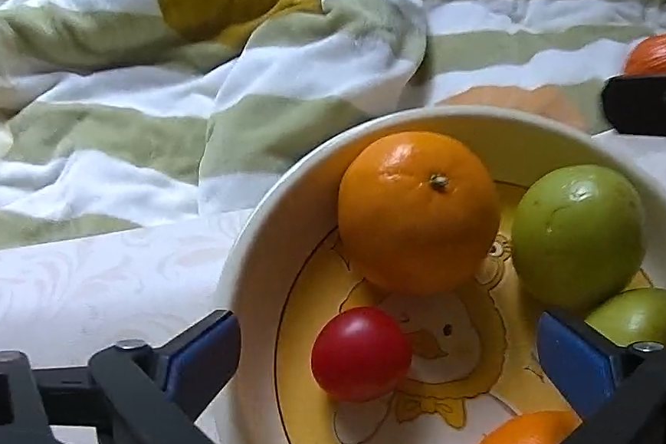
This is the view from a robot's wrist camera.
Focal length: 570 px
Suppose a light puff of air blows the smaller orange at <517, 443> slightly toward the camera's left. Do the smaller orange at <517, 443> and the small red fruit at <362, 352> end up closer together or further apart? closer together
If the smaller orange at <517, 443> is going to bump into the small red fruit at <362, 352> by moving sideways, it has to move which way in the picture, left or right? left
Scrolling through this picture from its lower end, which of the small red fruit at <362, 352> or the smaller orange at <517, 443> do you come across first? the smaller orange
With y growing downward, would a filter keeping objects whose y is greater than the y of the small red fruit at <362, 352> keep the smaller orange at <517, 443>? yes
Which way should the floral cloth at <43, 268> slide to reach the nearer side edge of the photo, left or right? left
